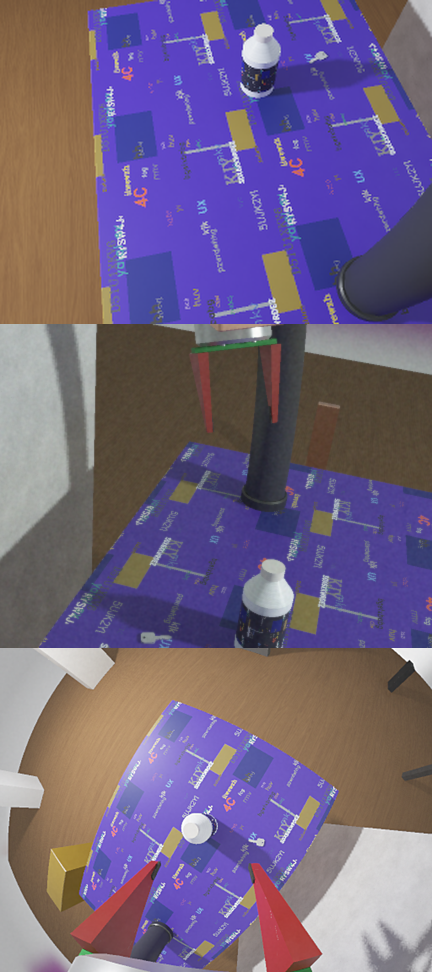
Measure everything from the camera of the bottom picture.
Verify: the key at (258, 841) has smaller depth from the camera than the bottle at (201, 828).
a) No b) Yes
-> a)
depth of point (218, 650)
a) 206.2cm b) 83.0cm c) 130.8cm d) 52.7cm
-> c)
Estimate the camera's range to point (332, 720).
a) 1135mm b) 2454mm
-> a)
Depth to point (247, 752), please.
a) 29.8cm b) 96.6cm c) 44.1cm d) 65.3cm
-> c)
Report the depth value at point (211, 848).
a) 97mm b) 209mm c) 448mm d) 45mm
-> c)
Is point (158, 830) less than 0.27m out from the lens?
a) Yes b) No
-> b)
